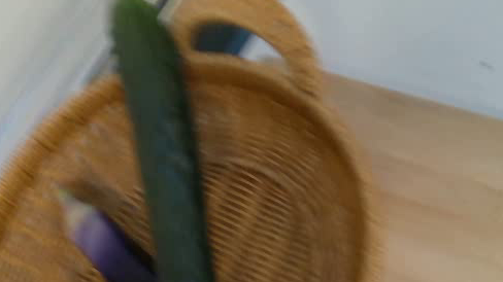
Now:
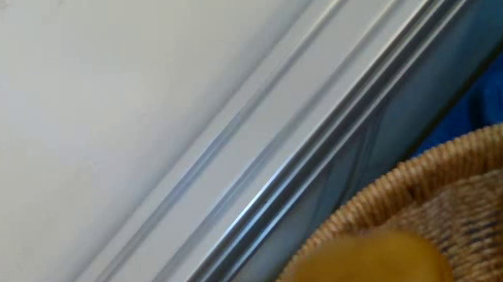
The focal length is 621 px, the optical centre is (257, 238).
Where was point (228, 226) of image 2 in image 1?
hidden
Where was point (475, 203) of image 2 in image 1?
[115, 126]
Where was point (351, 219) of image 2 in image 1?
[34, 143]
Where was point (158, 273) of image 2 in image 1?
out of view
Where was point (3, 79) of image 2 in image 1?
out of view
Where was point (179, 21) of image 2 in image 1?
out of view
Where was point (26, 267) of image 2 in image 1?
out of view
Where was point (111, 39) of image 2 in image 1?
out of view
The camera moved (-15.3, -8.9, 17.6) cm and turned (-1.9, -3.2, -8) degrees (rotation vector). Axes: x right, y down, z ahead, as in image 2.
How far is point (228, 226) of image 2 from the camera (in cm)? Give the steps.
In image 1: hidden, so can't triangulate
Depth ≈ 37.7 cm
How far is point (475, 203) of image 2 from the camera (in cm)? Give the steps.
In image 1: (115, 126)
Lens distortion: small
With the camera's turn undone = (115, 126) rotated by (1.9, 3.2, 8) degrees = (168, 90)
Disparity in x = 168 - 475 = -307 px
Pixels from centre = 168 - 257 = -89 px
Depth = (focal length * move right - pixels from centre * move ahead) / disparity = (621 * (-15.3) - (-89) * 17.6) / (-307) = (-9501.3 - (-1566.4)) / (-307) = -7934.9 / (-307) = 25.8 cm
